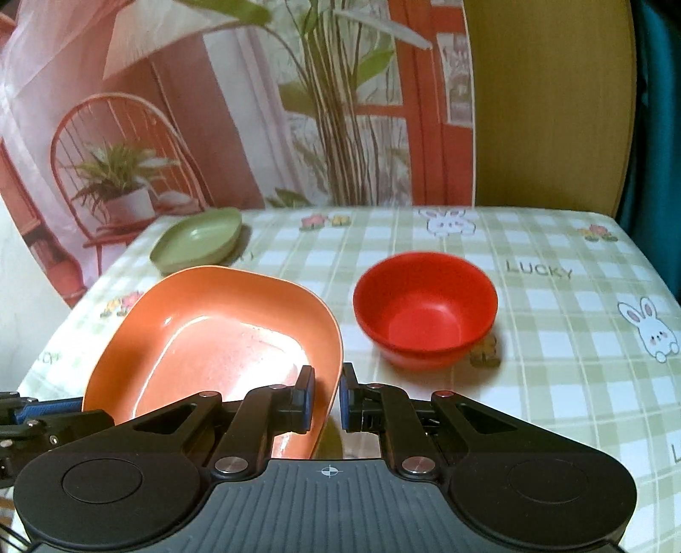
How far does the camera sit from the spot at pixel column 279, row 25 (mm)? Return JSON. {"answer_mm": 343}
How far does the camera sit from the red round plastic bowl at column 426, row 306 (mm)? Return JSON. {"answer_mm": 298}
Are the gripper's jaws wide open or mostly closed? The gripper's jaws are mostly closed, with only a narrow gap between the fingertips.
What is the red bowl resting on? The red bowl is resting on the green and white checked tablecloth.
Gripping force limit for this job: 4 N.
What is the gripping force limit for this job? The gripping force limit is 4 N.
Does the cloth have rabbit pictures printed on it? Yes, there are white rabbits printed on the cloth.
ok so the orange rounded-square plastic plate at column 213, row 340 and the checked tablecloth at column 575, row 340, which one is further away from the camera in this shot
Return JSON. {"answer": "checked tablecloth"}
